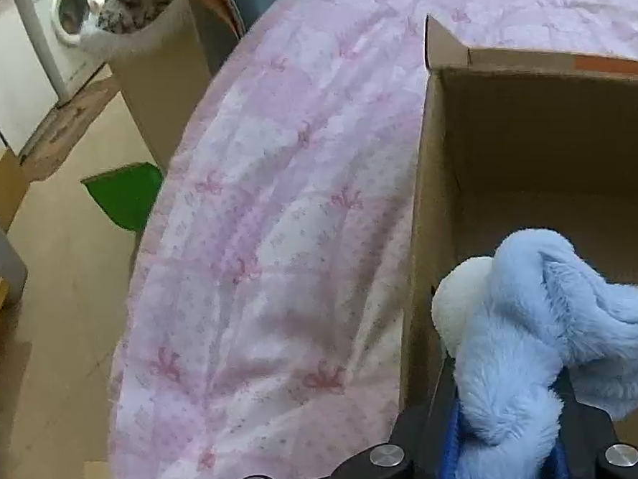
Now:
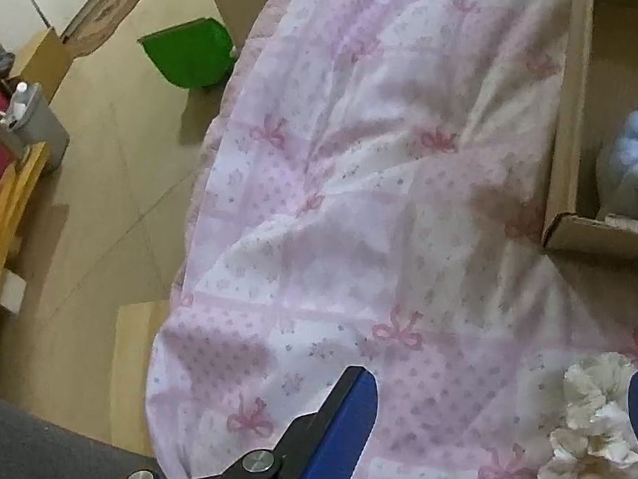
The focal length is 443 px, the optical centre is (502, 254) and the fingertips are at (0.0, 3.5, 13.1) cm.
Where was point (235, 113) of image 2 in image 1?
[131, 347]
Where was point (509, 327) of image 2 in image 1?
out of view
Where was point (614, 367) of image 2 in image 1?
out of view
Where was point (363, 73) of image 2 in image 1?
[244, 300]
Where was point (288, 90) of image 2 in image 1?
[176, 322]
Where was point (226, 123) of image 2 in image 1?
[125, 356]
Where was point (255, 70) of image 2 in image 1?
[144, 297]
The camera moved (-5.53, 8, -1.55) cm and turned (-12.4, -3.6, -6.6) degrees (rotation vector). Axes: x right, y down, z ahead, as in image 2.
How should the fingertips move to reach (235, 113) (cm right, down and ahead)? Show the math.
Match in image 1: (131, 347)
Lens distortion: too large to triangulate
Depth ~ 24.7 cm
Right of the camera ~ -17.9 cm
Down from the camera ~ -9.4 cm
From the fingertips = (right, down, depth) - fingertips = (-17.9, -9.4, 24.7) - (0.0, 3.5, 13.1) = (-17.9, -12.9, 11.6) cm
Between the fingers? no
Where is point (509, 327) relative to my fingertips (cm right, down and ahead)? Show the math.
Match in image 1: out of view, so can't triangulate
Depth ~ 21.4 cm
Right of the camera = (x - centre x) * depth / focal length = (509 - 502) * 21.4 / 443 = 0.3 cm
Down from the camera = (y - centre y) * depth / focal length = (327 - 254) * 21.4 / 443 = 3.5 cm
From the fingertips = (right, down, depth) - fingertips = (0.3, 3.5, 21.4) - (0.0, 3.5, 13.1) = (0.3, 0.0, 8.3) cm
Between the fingers? no
